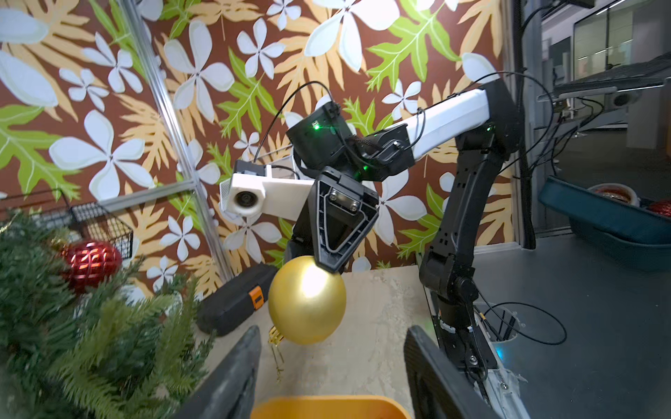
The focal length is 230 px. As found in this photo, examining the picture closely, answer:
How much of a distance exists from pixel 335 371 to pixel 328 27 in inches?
30.53

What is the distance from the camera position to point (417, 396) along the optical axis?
0.085 meters

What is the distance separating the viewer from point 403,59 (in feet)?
2.040

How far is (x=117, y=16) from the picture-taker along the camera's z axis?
709 millimetres

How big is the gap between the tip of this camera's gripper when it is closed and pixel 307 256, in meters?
0.083

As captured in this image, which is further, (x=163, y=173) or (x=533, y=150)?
(x=163, y=173)

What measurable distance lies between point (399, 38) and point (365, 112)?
0.187 meters

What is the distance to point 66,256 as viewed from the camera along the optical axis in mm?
232

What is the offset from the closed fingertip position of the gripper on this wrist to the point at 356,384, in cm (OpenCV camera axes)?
(3.9, 24.4, 32.0)

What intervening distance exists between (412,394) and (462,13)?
0.755 meters

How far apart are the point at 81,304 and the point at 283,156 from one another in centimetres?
59.8

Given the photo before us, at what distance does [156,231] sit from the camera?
71.6 centimetres

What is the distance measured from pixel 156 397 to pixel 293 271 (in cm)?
23.8

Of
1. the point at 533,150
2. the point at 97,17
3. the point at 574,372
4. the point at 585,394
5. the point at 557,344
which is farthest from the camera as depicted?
the point at 97,17

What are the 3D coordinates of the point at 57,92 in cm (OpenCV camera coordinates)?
(-63.8, -24.9, 54.1)

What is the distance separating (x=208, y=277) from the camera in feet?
2.896

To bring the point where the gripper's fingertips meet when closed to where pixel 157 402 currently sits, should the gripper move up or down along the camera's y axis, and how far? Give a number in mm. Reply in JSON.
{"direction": "down", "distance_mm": 143}

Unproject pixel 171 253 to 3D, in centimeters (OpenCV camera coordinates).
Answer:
(-52.2, 13.9, 75.5)

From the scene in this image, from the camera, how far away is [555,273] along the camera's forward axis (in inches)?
21.30

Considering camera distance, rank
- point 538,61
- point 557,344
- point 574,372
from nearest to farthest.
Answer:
point 574,372 < point 557,344 < point 538,61

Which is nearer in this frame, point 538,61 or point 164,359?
point 164,359

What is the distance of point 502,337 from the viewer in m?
0.427

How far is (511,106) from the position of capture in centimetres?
38.2

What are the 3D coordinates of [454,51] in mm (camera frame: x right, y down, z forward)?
(304, -370, 594)

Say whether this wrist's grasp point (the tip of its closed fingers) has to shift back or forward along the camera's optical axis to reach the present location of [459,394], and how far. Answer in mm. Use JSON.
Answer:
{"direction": "back", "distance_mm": 33}

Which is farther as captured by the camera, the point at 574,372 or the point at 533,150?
the point at 533,150

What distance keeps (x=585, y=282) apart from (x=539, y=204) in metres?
0.214
